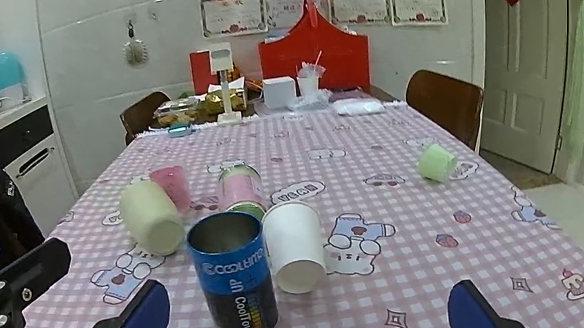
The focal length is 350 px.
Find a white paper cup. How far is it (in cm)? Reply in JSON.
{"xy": [295, 246], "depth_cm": 36.0}
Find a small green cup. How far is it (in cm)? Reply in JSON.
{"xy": [436, 163], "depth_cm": 55.2}
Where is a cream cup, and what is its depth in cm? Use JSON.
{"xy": [150, 216], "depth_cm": 41.8}
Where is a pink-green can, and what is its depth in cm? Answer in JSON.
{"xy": [241, 186], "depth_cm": 47.1}
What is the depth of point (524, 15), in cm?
185.5
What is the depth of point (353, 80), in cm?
132.0
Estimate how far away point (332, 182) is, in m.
0.61
